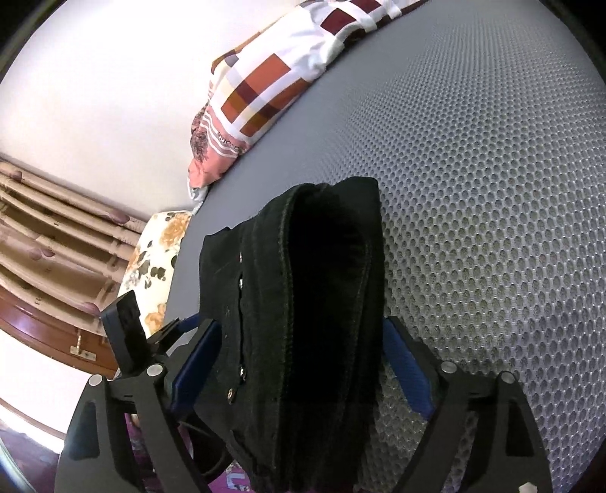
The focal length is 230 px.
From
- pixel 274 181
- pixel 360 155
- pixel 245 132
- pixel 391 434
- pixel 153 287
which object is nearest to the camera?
pixel 391 434

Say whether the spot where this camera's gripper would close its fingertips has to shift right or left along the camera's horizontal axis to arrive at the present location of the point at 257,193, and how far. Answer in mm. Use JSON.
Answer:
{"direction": "left", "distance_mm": 70}

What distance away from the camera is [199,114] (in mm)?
556

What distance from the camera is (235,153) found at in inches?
19.35

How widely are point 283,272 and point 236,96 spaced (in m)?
0.443

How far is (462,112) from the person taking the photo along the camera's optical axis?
0.109 meters

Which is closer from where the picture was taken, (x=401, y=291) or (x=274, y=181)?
(x=401, y=291)

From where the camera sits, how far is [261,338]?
9.5 cm

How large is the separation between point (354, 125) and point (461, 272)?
0.589ft

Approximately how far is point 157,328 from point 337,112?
35.27 inches

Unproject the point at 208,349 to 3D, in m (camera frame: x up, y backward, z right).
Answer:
(-0.039, -0.088, -0.040)

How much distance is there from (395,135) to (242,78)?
36.3cm

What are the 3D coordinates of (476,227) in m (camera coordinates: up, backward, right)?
(0.015, -0.092, 0.088)

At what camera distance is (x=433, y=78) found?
134 mm

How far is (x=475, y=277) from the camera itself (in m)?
0.087

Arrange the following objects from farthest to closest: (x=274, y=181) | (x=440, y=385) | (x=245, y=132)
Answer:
(x=245, y=132) → (x=274, y=181) → (x=440, y=385)

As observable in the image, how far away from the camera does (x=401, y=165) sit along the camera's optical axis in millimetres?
144

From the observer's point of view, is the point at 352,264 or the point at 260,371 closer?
the point at 260,371

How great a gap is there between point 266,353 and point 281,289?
0.094ft

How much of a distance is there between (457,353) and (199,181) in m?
0.748

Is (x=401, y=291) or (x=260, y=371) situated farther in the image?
(x=401, y=291)

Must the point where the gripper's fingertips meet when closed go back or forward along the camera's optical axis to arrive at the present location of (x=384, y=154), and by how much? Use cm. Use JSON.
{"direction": "forward", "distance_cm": 3.1}

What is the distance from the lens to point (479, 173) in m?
0.096

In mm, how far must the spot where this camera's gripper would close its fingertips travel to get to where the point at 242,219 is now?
261

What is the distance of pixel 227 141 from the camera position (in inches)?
17.83

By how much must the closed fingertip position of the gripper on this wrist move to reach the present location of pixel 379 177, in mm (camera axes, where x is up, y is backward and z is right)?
(95, -28, 56)

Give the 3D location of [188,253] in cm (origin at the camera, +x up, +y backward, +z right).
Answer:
(1.1, -65.6, -35.0)
